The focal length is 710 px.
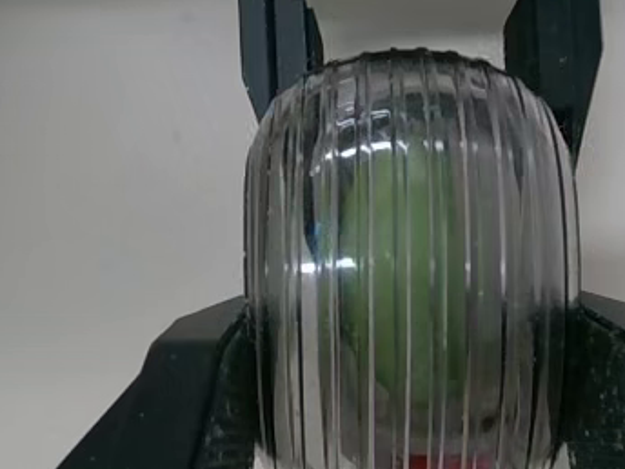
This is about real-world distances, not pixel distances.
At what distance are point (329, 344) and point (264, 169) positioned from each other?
0.024 metres

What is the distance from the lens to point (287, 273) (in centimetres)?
8.5

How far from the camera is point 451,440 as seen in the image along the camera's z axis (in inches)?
3.24

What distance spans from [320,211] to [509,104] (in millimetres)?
29

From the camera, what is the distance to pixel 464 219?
0.269 ft

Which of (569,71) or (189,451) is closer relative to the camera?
(189,451)

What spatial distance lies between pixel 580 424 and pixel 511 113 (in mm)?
39

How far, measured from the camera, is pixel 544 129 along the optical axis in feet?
0.299

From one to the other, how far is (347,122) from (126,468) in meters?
0.047

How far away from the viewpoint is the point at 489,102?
0.090m

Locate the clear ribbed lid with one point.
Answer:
(409,409)

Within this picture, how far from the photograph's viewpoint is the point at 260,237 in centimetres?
8.9

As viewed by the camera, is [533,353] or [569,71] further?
[569,71]

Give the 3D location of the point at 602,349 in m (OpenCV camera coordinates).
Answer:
(0.032, 0.013, 0.077)

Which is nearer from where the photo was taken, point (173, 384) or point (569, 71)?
point (173, 384)

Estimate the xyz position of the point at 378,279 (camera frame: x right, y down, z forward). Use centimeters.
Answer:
(0.8, 0.5, 8.0)

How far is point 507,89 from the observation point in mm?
93

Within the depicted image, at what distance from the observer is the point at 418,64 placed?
0.095 meters
